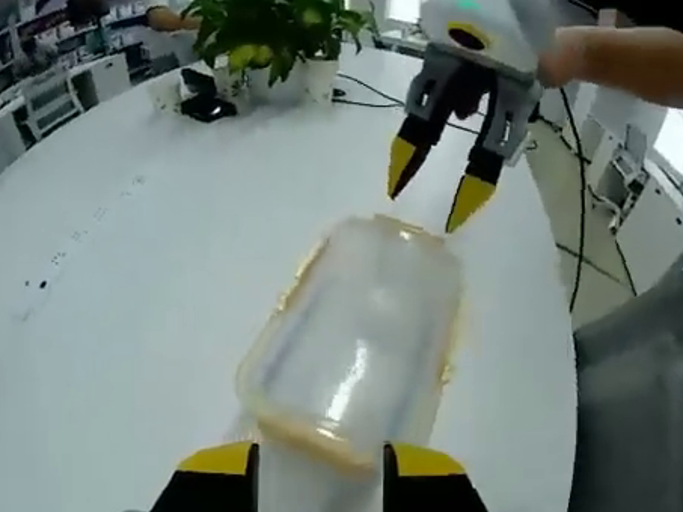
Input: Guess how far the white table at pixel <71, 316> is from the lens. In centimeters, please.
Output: 22.6 centimeters.
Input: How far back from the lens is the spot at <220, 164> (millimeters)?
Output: 428 millimeters.
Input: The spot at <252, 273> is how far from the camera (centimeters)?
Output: 29.3 centimeters.
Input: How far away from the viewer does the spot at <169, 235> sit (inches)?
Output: 12.5 inches.
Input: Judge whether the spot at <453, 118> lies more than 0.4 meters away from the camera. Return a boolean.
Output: True
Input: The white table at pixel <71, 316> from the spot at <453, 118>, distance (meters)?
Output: 0.844 meters.
